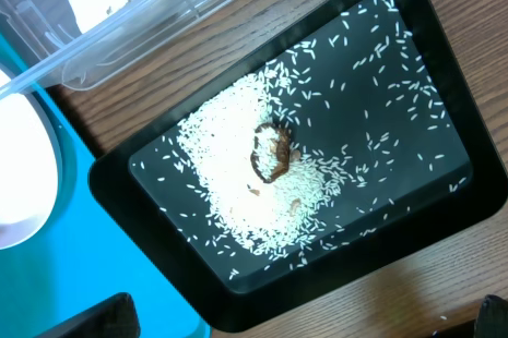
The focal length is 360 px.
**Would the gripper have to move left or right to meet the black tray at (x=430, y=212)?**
right

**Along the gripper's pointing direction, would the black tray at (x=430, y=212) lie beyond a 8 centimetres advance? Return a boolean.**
true

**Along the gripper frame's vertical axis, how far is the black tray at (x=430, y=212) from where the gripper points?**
down by 7.3 centimetres

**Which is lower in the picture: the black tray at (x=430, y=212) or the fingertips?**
the fingertips

